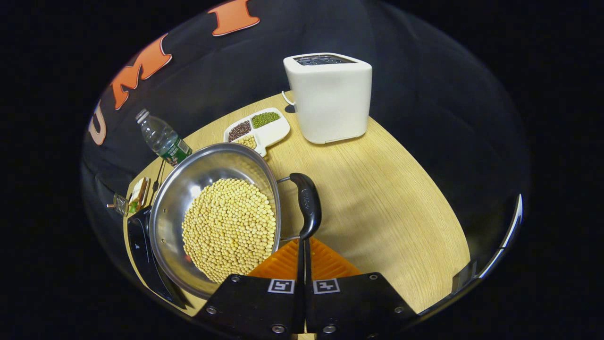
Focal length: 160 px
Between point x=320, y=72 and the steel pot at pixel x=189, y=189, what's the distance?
314 millimetres.
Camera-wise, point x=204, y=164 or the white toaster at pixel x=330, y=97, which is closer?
The white toaster at pixel x=330, y=97.
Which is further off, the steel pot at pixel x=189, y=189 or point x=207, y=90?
Point x=207, y=90.
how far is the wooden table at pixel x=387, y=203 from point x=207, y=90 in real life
633 millimetres.
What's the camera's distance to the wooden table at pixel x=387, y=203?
184 millimetres.
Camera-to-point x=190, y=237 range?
195 millimetres.
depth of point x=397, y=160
218 millimetres.
